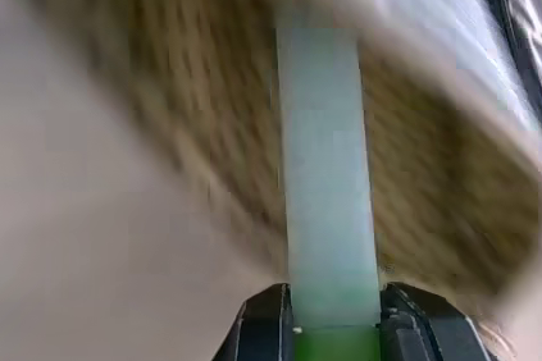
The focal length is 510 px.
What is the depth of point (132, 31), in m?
0.138
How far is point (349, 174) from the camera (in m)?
0.088
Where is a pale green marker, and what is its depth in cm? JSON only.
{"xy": [324, 202], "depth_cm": 8.7}
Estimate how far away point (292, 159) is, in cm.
8.8
